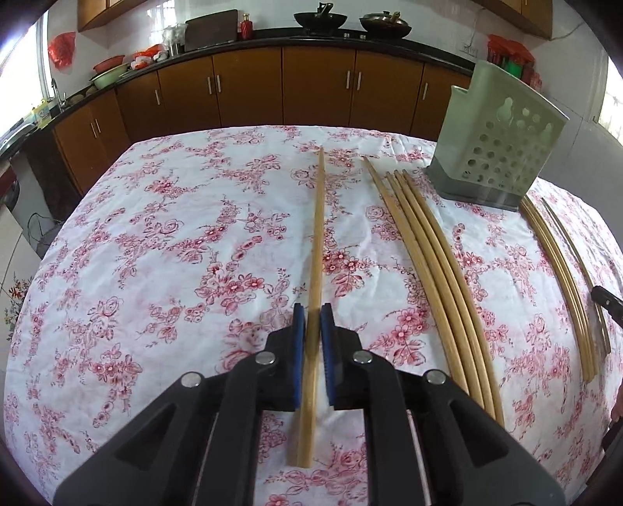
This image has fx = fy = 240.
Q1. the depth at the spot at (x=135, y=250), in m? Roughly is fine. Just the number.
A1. 0.15

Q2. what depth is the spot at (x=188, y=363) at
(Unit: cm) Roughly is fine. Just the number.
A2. 11

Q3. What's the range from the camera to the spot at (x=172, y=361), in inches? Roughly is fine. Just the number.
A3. 4

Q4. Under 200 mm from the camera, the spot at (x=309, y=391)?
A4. yep

